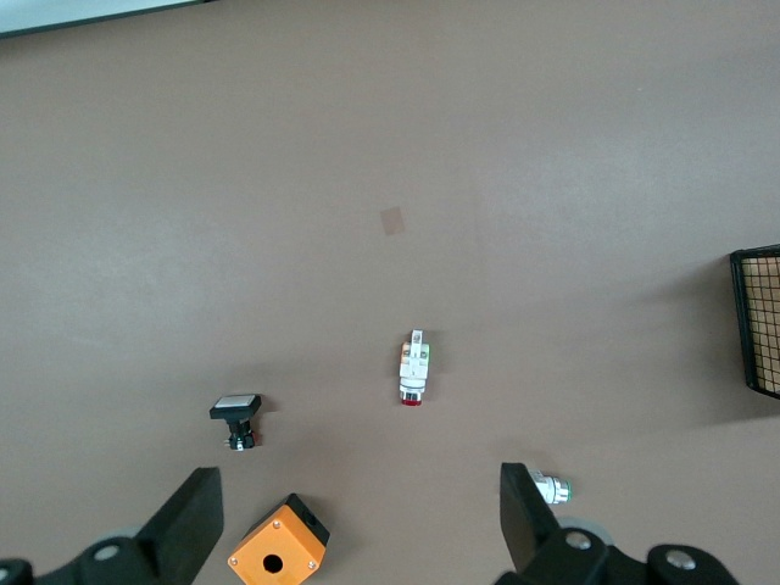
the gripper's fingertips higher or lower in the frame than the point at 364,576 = higher
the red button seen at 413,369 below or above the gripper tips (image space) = above
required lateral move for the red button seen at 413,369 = right
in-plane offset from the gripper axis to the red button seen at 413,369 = right: 0.031 m / down: 0.047 m
